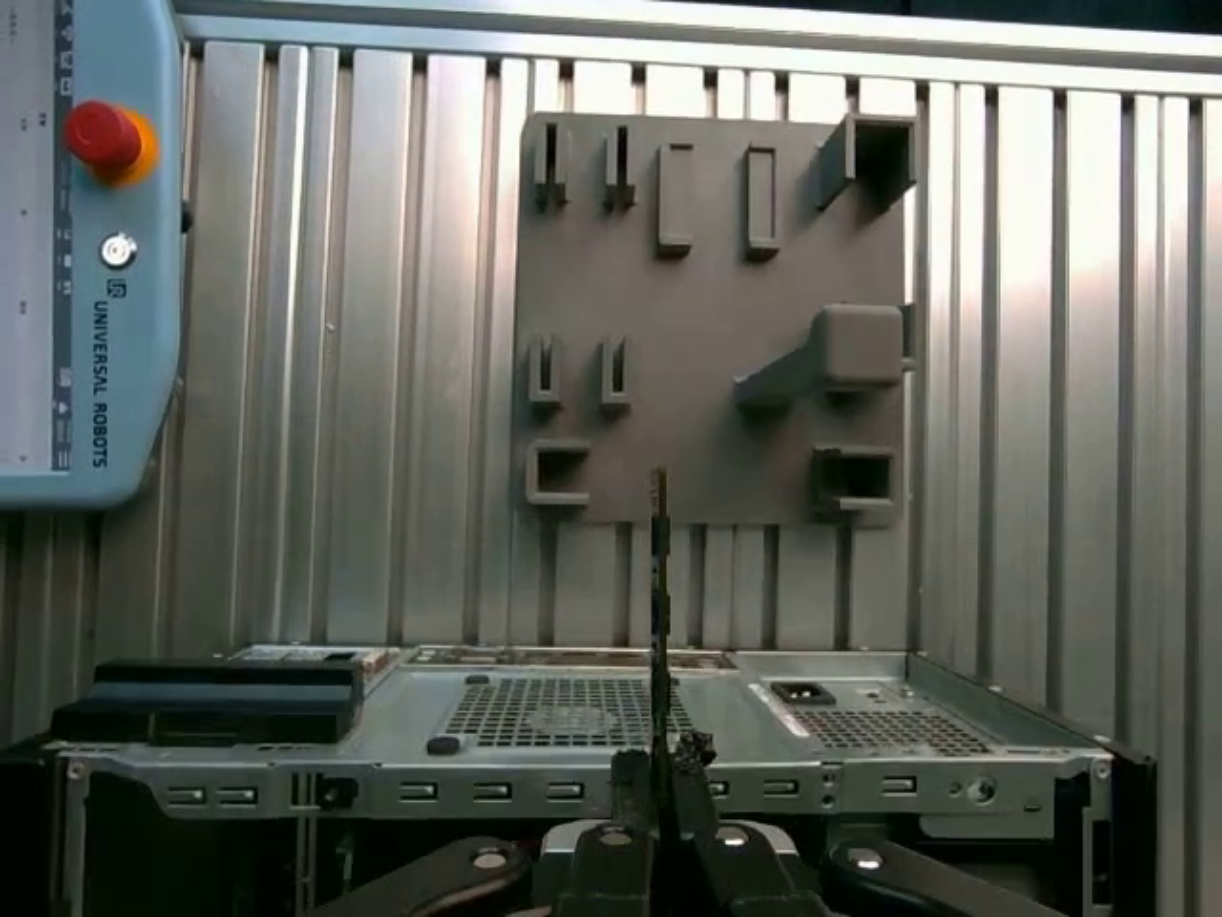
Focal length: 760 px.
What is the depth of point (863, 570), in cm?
40.7
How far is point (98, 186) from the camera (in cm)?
35.6
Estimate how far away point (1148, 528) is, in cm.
41.5
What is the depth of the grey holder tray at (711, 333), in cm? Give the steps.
Actual size ≈ 21.3 cm
Opposite edges: (710, 523), (718, 123)
Size in the image = √((718 − 710)² + (523 − 123)²) = 400 px
Depth = focal length × actual size ÷ size in the image = 760 × 21.3 ÷ 400 = 40.5 cm
